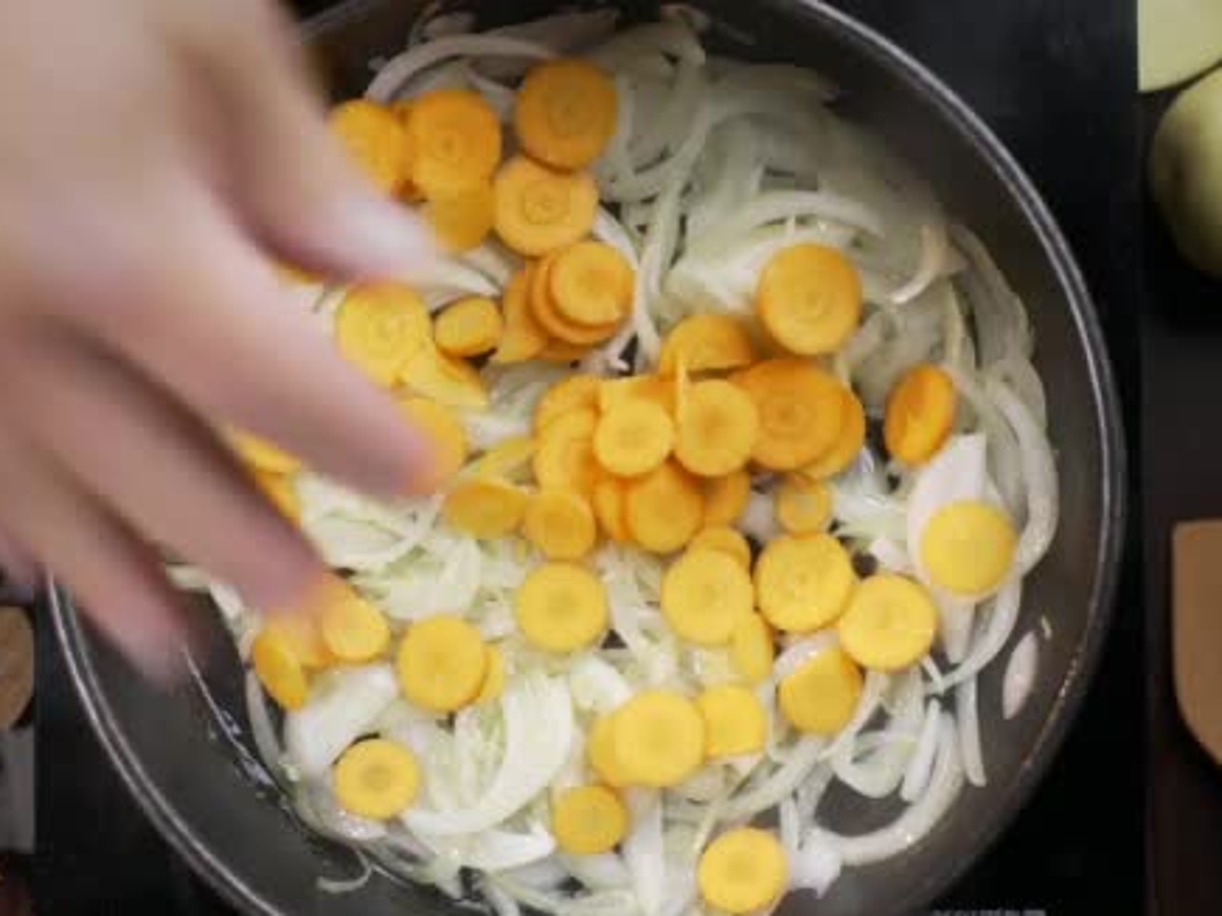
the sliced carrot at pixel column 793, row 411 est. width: 1.1 inches
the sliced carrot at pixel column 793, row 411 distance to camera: 26.8 inches
